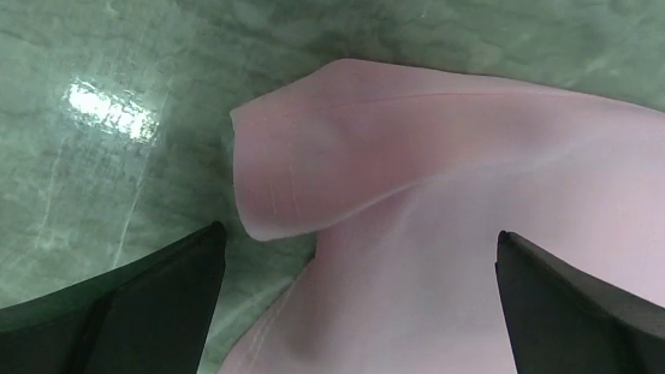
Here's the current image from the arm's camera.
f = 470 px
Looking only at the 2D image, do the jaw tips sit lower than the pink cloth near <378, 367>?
no
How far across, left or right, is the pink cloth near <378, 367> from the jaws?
right: 0.6 centimetres
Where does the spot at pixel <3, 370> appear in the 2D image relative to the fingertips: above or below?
below
